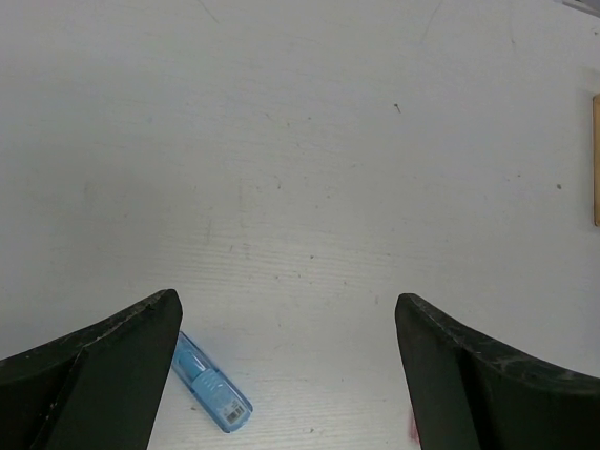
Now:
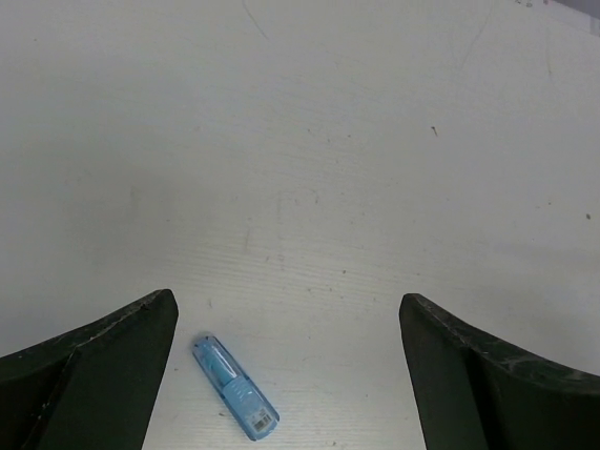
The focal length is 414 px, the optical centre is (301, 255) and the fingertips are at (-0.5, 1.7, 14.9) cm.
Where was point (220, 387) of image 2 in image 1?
[189, 381]
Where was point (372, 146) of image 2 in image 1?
[334, 128]
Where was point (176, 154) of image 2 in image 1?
[130, 146]
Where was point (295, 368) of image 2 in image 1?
[267, 357]
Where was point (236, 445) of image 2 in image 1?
[211, 438]
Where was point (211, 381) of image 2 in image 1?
[180, 375]
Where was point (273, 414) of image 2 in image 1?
[246, 405]
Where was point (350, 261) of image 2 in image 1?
[317, 245]
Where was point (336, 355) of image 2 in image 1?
[309, 342]
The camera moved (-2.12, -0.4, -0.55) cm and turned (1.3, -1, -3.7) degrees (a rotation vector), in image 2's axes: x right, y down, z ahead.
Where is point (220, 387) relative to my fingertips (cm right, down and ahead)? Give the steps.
In image 1: (189, 381)
Lens distortion: small
Corrected for the turn = (189, 381) rotated by (-1.3, 1, 3.7) degrees = (188, 383)
Shift in x = 188 - 220 = -32 px
Pixels from centre = 188 - 301 = -113 px
Depth = (focal length · move right - pixels from centre · move ahead) / shift = (414 · (-2.12) - (-113) · (-0.55)) / (-32) = (-877.68 - 62.15) / (-32) = -939.83 / (-32) = 29.4 cm
Right of the camera = (x - centre x) · depth / focal length = (220 - 301) · 29.4 / 414 = -5.8 cm
Down from the camera = (y - centre y) · depth / focal length = (387 - 255) · 29.4 / 414 = 9.4 cm
From the fingertips = (right, down, depth) - fingertips = (-5.8, 9.4, 29.4) - (-0.5, 1.7, 14.9) = (-5.3, 7.7, 14.5) cm
Between the fingers? no
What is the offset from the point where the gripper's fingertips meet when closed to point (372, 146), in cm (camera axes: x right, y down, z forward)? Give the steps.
In image 1: (334, 128)
Lens distortion: small
Corrected for the turn = (334, 128) rotated by (-1.3, 1, 3.7) degrees = (349, 141)
Shift in x = 349 - 372 = -23 px
Pixels from centre = 349 - 301 = 48 px
Depth = (focal length · move right - pixels from centre · move ahead) / shift = (414 · (-2.12) - 48 · (-0.55)) / (-23) = (-877.68 - (-26.4)) / (-23) = -851.28 / (-23) = 37.0 cm
Right of the camera = (x - centre x) · depth / focal length = (372 - 301) · 37.0 / 414 = 6.3 cm
Down from the camera = (y - centre y) · depth / focal length = (146 - 255) · 37.0 / 414 = -9.7 cm
From the fingertips = (right, down, depth) - fingertips = (6.3, -9.7, 37.0) - (-0.5, 1.7, 14.9) = (6.8, -11.4, 22.1) cm
Between the fingers? no
